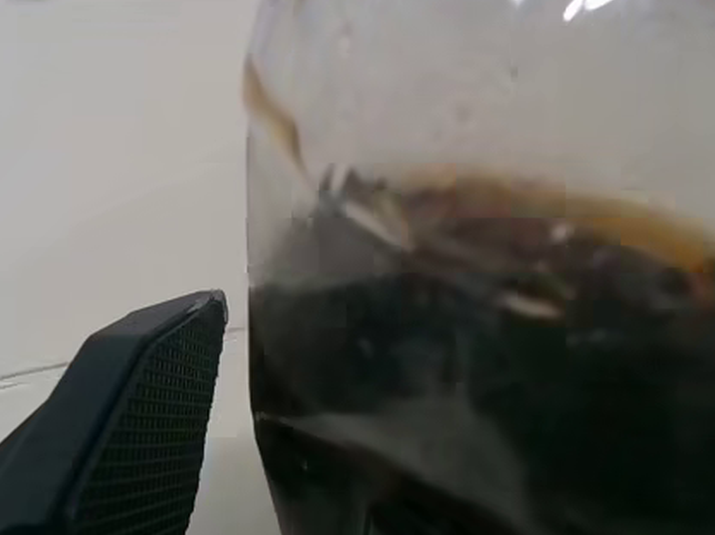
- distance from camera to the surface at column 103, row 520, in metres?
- approx. 0.064 metres
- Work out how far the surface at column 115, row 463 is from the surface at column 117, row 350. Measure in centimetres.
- approx. 1.4 centimetres
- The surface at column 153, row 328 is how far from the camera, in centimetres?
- approx. 8.1 centimetres
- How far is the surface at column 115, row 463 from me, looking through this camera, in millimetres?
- approx. 67 millimetres
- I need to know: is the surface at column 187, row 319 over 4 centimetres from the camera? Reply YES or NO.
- YES
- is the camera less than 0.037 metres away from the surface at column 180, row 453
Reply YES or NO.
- NO
